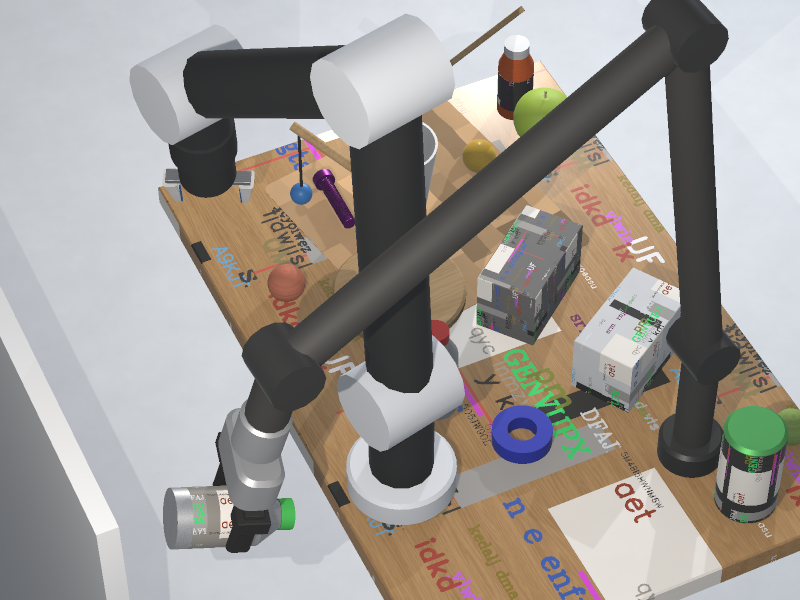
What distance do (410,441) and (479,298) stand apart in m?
0.274

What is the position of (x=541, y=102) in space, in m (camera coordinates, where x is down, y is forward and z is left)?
(-0.233, 2.974, -0.167)

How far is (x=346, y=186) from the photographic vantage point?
2977mm

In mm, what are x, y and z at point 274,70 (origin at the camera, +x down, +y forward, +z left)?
(-215, 2361, 117)

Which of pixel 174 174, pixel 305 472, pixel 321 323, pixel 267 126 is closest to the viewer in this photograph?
pixel 321 323

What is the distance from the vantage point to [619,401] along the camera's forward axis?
107.95 inches

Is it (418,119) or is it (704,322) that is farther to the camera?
(704,322)

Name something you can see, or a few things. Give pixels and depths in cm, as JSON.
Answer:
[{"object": "box", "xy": [626, 340], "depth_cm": 271.7}]

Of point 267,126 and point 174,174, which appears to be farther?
point 267,126

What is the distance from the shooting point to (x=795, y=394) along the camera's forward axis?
3687 millimetres

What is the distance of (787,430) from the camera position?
2.578m

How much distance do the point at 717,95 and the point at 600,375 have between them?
1.467 m

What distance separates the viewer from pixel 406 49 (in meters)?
2.240

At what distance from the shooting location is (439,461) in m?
2.660

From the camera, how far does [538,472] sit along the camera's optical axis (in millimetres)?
2694

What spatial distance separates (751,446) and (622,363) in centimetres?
19.7

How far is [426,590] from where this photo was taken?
259.3cm

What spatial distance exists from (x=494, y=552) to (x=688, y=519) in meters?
0.209
